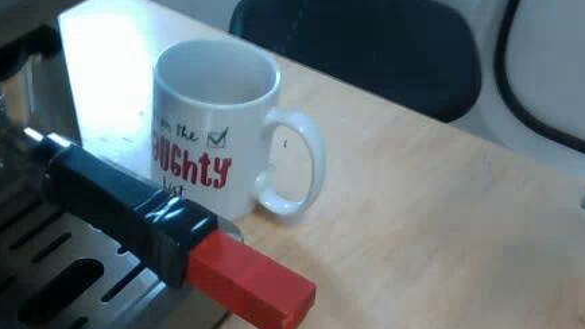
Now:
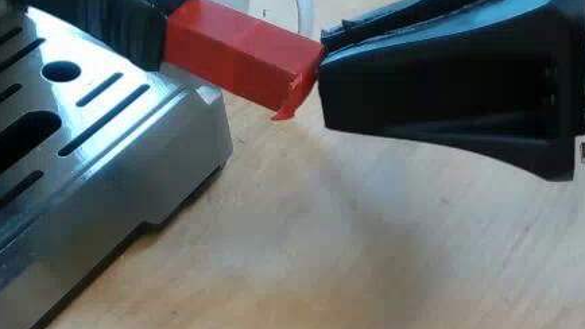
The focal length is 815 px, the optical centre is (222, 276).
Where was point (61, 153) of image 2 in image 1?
[103, 298]
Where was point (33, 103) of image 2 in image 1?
[81, 250]
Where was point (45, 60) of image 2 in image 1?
hidden
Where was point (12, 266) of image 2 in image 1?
out of view
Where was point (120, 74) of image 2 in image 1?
hidden
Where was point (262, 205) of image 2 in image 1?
out of view
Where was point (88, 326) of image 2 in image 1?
out of view
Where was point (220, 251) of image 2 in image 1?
out of view
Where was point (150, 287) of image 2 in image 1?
out of view
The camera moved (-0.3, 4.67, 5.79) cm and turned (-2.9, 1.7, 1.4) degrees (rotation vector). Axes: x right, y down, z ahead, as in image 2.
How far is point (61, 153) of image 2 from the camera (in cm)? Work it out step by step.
In image 1: (103, 298)
Lens distortion: small
With the camera's turn undone = (103, 298) rotated by (2.9, -1.7, -1.4) degrees = (78, 260)
Shift in y = 260 − 153 = 107 px
Pixels from centre = 260 − 276 = -16 px
Depth = (focal length × move down − pixels from centre × move ahead) ÷ shift = (815 × 4.67 − (-16) × 5.79) ÷ 107 = (3806.05 − (-92.64)) ÷ 107 = 3898.69 ÷ 107 = 36.4 cm
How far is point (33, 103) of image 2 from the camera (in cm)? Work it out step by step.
In image 1: (81, 250)
Lens distortion: small
With the camera's turn undone = (81, 250) rotated by (2.9, -1.7, -1.4) degrees = (54, 212)
Shift in y = 212 − 103 = 109 px
Pixels from centre = 212 − 276 = -64 px
Depth = (focal length × move down − pixels from centre × move ahead) ÷ shift = (815 × 4.67 − (-64) × 5.79) ÷ 109 = (3806.05 − (-370.56)) ÷ 109 = 4176.61 ÷ 109 = 38.3 cm
